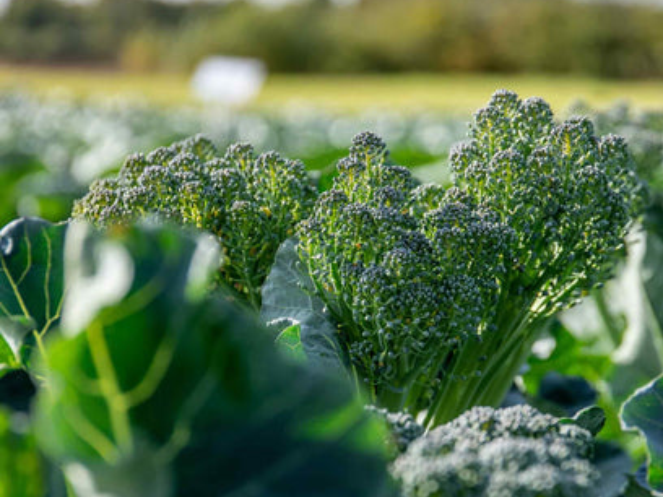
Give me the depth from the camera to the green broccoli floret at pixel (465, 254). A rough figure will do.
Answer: 683 millimeters.
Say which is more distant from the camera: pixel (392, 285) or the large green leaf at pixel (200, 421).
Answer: Pixel (392, 285).
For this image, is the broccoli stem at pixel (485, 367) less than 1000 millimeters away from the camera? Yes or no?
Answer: Yes.
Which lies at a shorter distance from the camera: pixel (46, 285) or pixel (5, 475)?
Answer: Pixel (5, 475).
